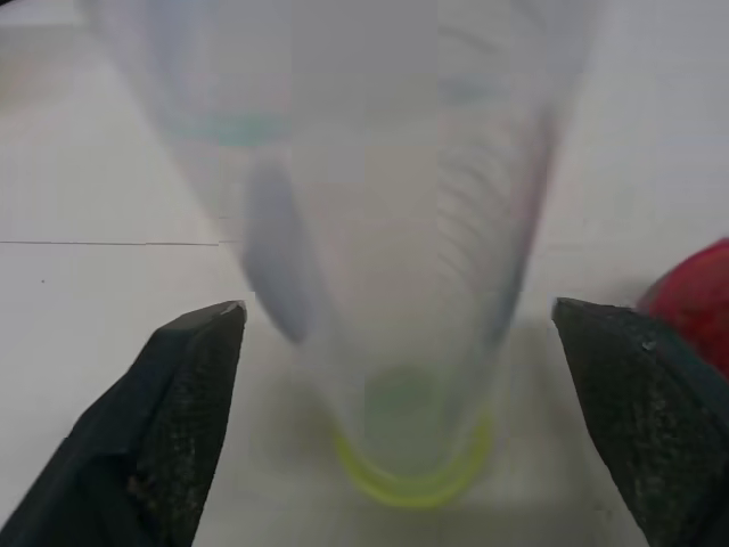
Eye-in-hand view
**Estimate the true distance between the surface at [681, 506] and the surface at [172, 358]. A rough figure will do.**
Approx. 0.08 m.

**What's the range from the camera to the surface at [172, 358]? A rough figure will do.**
Approx. 0.07 m.

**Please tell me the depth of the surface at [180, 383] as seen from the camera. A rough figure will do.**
Approx. 0.07 m.

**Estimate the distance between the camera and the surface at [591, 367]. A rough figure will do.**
Approx. 0.08 m.

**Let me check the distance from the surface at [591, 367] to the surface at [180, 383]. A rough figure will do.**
Approx. 0.07 m.

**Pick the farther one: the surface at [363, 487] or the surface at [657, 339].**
The surface at [363, 487].

